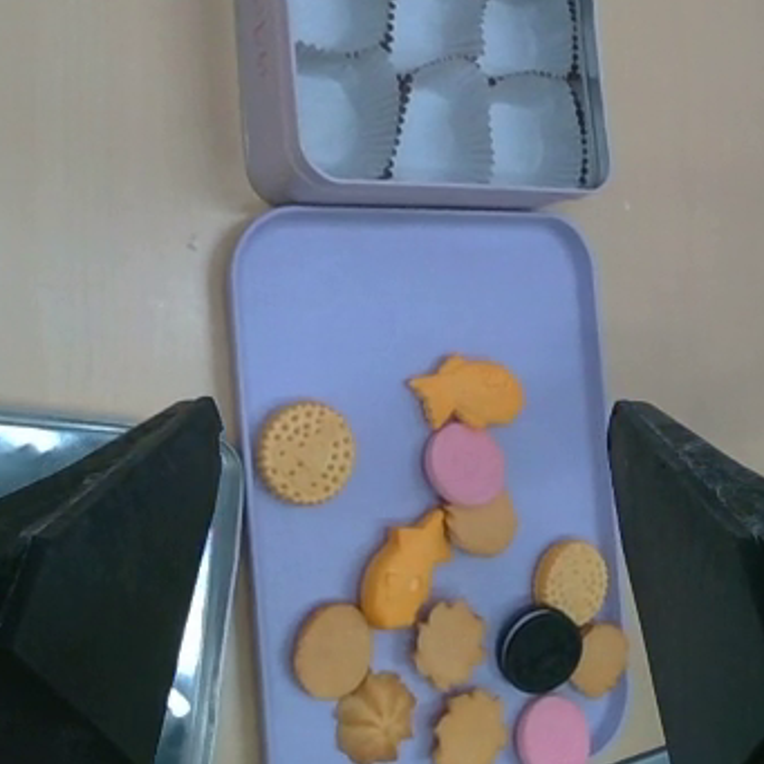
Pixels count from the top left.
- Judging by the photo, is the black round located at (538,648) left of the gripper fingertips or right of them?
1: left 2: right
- 2
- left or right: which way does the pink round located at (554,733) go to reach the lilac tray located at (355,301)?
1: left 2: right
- 1
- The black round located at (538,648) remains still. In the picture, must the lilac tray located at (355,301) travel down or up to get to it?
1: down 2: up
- 1
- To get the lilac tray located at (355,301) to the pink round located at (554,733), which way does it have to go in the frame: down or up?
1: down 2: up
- 1
